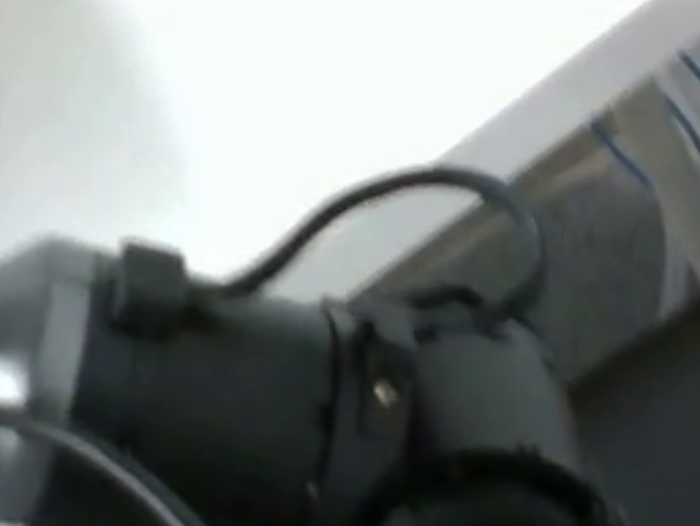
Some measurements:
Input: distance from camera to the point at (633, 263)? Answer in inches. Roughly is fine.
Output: About 68 inches from the camera.
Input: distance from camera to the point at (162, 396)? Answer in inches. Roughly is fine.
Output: About 16 inches from the camera.
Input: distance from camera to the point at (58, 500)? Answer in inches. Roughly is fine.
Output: About 16 inches from the camera.
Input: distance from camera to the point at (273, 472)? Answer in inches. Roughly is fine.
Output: About 16 inches from the camera.
